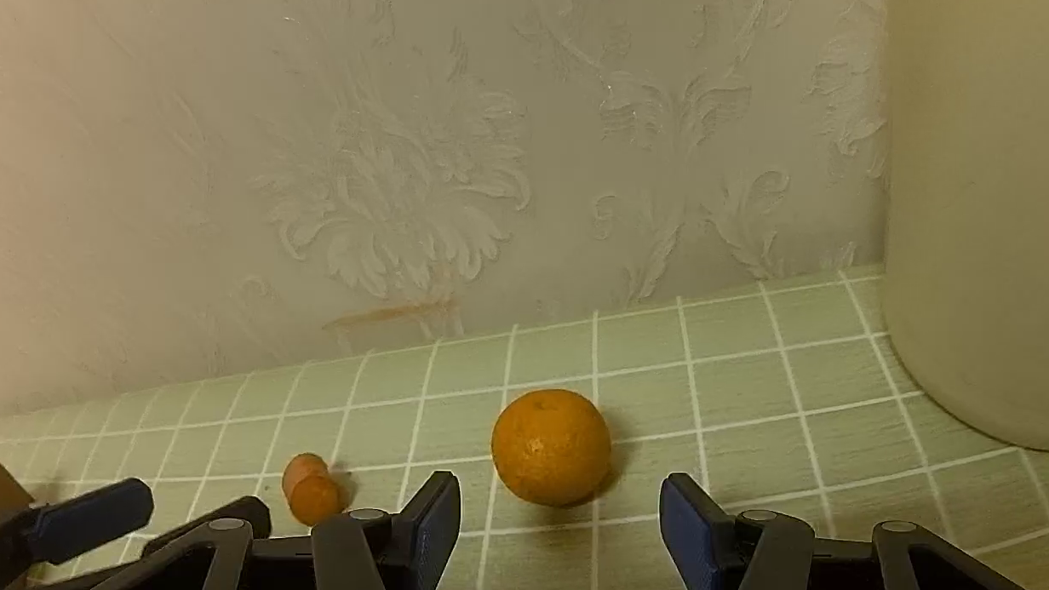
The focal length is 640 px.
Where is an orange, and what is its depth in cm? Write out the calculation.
Location: (553, 446)
Endpoints: (491, 447), (610, 447)
Size in pixels = 610 - 491 = 119 px
Real size ≈ 3.9 cm
Distance from the camera = focal length × real size / size in pixels = 640 × 3.9 / 119 = 21.0 cm
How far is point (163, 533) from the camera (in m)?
0.240
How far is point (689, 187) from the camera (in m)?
0.268
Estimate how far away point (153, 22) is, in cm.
21.9
